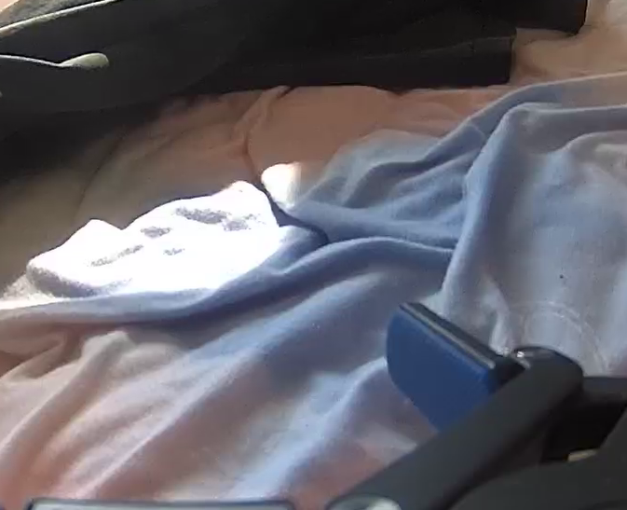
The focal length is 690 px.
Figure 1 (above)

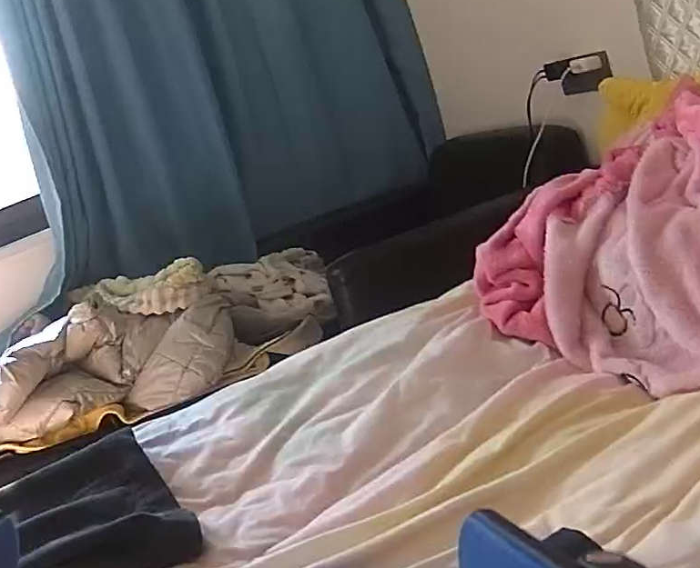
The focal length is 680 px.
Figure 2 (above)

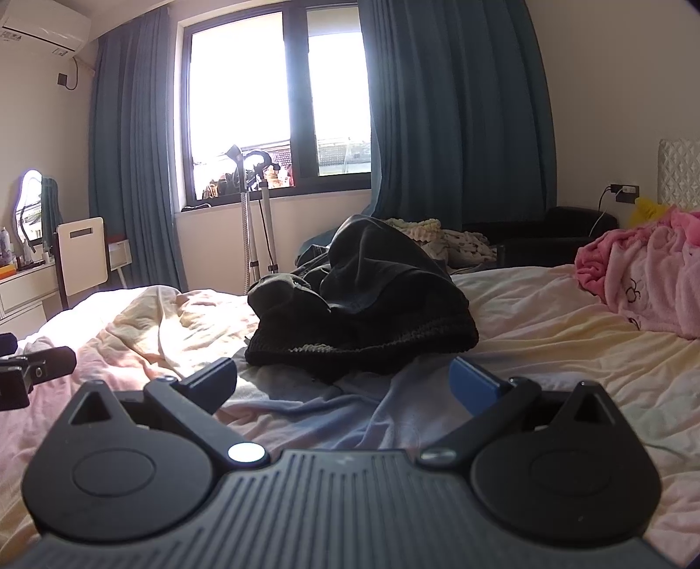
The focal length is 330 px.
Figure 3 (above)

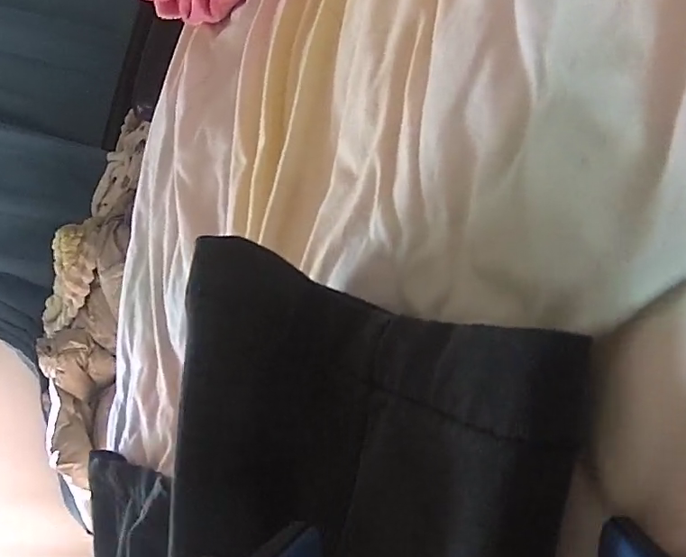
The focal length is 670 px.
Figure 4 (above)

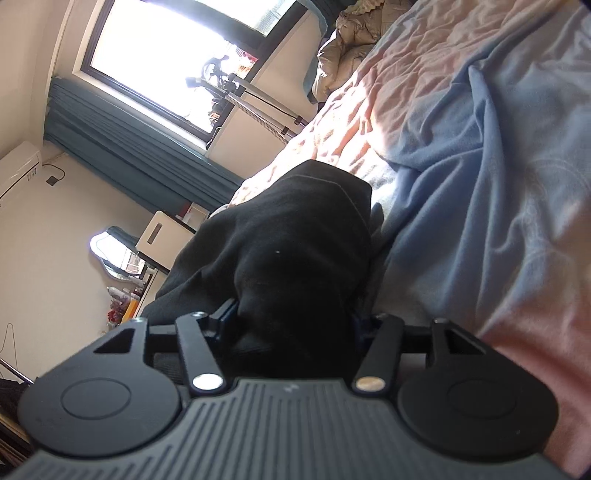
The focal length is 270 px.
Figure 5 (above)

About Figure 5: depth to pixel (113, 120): 1602 millimeters.
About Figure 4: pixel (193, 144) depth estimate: 507 millimeters.
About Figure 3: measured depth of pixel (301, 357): 433 millimeters.
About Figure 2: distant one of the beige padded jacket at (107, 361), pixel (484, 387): The beige padded jacket at (107, 361).
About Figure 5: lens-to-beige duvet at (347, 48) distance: 940 millimeters.
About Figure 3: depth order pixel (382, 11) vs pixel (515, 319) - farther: Pixel (382, 11).
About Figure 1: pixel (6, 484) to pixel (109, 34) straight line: 275 millimeters.
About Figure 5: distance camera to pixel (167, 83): 1671 millimeters.
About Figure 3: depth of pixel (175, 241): 1854 millimeters.
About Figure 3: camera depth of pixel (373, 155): 1674 millimeters.
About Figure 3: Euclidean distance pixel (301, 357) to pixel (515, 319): 386 millimeters.
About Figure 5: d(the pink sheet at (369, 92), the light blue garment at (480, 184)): 286 millimeters.
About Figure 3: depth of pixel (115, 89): 1558 millimeters.
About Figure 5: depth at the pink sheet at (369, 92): 353 millimeters.
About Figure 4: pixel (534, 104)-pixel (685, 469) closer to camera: Pixel (685, 469).
